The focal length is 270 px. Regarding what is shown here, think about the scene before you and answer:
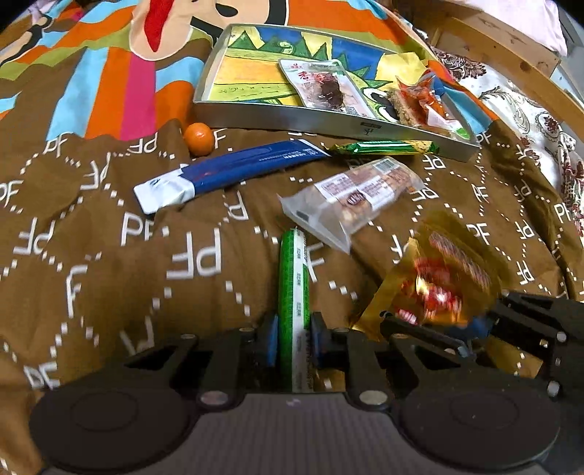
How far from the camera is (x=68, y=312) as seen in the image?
112 millimetres

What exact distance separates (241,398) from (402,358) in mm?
54

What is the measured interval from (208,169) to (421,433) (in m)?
0.20

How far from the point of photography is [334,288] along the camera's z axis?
177 mm

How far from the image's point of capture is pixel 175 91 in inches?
8.95

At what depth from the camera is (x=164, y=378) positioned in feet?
0.21

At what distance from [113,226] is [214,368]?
12.9cm

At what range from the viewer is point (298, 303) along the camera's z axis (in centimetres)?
13.9

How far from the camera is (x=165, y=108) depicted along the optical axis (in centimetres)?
22.0

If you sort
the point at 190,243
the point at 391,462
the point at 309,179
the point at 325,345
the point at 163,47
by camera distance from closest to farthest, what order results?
the point at 391,462, the point at 325,345, the point at 190,243, the point at 309,179, the point at 163,47

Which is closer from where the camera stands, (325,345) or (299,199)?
(325,345)

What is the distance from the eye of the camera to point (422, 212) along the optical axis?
22.2cm

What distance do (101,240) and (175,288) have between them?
68 millimetres

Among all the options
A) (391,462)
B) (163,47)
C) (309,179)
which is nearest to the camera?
(391,462)

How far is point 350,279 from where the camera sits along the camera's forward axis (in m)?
0.18

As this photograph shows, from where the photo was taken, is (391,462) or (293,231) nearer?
(391,462)

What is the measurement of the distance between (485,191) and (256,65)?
0.34m

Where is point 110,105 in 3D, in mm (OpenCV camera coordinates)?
(-204, -164, 214)

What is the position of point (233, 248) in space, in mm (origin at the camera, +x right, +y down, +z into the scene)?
(-36, -3, 159)

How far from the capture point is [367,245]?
0.19 m

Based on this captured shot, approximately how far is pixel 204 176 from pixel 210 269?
0.08m

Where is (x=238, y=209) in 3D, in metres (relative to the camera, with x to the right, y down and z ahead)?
(-0.041, -0.033, 0.196)

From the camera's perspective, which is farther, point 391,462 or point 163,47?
point 163,47
